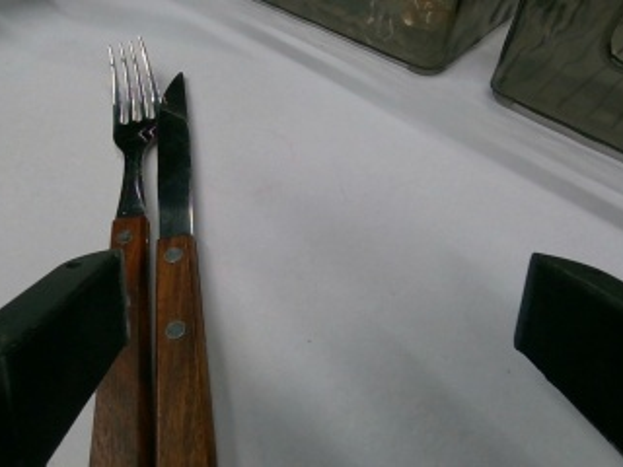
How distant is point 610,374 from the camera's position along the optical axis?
0.243ft

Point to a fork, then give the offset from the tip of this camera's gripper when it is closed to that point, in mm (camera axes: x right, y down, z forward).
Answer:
[127,146], offset (-80, -47, 67)

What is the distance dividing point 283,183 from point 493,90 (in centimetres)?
10.2

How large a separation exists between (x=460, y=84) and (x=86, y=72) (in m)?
0.193

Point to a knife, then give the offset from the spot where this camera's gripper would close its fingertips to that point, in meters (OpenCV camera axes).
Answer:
(176,176), offset (-0.053, -0.031, 0.051)

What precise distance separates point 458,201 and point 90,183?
5.82 inches

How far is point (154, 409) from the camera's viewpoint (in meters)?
0.113

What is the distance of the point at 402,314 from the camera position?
0.437 ft

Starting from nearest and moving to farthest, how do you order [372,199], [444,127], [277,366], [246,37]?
[277,366]
[372,199]
[444,127]
[246,37]

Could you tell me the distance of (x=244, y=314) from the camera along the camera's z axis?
135 millimetres

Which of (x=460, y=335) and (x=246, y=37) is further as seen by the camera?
(x=246, y=37)

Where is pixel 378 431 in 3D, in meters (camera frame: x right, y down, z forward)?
(0.018, 0.053, 0.114)

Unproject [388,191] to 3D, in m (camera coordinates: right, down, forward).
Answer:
(0.029, -0.016, 0.162)

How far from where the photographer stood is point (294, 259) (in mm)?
146

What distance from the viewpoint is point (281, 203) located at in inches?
6.35

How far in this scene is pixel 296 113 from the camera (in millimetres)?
191

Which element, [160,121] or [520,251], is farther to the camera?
[160,121]

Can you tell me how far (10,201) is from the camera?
16.9 centimetres

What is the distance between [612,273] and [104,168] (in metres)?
0.192
